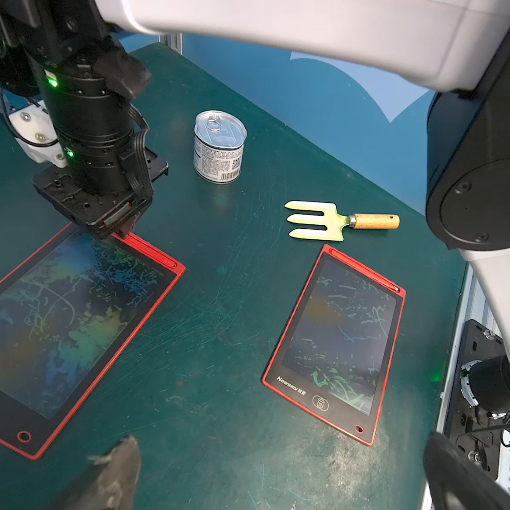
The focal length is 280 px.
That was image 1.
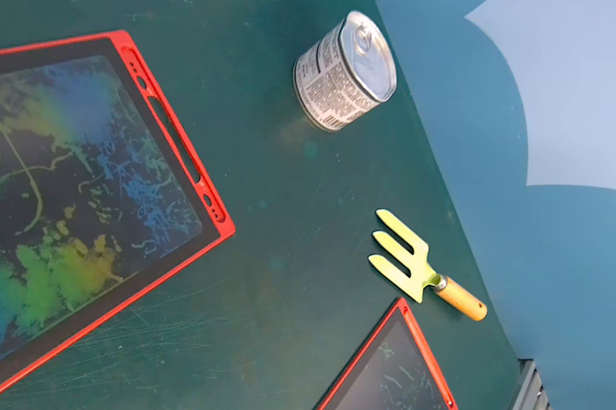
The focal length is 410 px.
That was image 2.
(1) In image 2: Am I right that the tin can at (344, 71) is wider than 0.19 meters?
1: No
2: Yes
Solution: 1
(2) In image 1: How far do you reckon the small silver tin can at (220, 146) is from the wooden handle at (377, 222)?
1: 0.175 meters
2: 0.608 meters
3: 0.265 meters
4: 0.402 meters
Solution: 3
